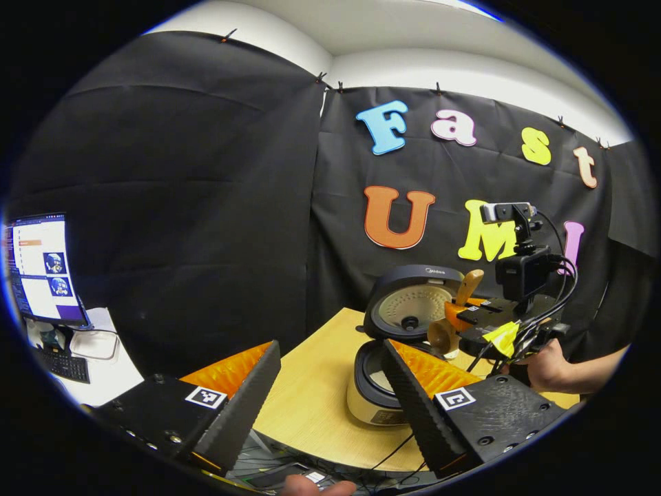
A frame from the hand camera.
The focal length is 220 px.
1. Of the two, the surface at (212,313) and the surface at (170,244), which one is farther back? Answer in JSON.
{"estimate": "surface at (212,313)"}
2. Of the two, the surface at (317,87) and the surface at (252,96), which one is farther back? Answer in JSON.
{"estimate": "surface at (317,87)"}
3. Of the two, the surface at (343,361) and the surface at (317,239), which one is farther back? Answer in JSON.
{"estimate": "surface at (317,239)"}
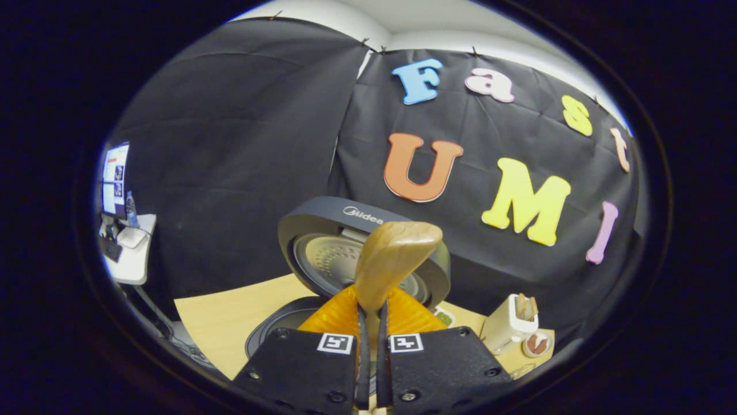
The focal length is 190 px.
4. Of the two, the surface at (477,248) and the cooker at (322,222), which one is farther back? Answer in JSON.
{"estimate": "surface at (477,248)"}
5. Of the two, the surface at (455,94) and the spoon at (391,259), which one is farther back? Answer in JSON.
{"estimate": "surface at (455,94)"}
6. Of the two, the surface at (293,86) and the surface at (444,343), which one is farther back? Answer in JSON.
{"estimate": "surface at (293,86)"}
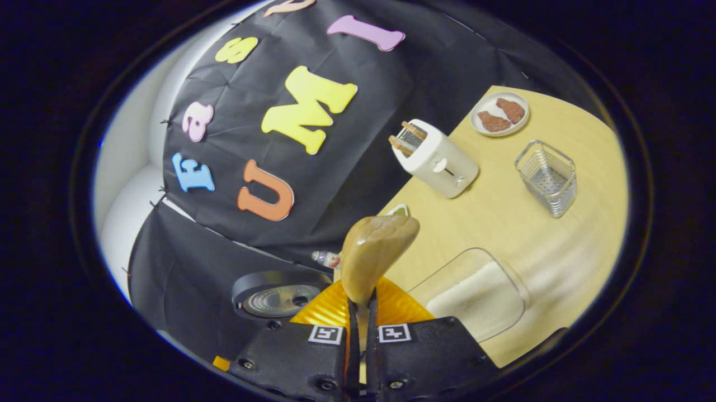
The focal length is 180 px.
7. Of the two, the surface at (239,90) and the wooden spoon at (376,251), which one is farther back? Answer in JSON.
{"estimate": "surface at (239,90)"}
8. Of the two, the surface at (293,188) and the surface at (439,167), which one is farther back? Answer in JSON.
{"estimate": "surface at (293,188)"}
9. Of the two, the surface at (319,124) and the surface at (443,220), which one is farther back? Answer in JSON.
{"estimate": "surface at (319,124)"}
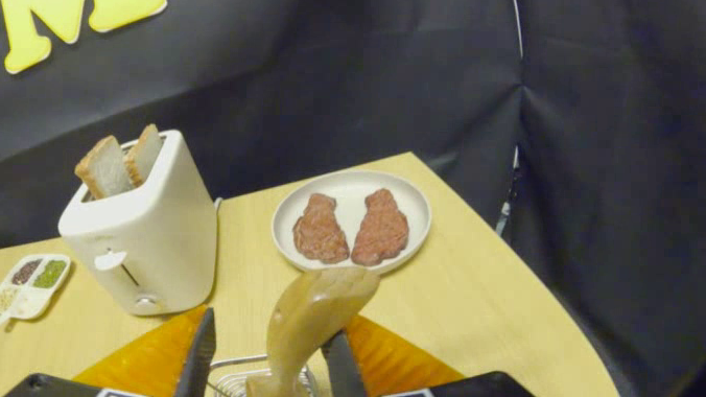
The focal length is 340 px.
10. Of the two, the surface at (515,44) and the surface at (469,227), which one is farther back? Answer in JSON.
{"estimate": "surface at (515,44)"}
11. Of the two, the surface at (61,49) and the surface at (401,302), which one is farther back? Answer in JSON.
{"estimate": "surface at (61,49)"}
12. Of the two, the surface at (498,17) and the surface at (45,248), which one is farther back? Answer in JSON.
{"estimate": "surface at (498,17)"}
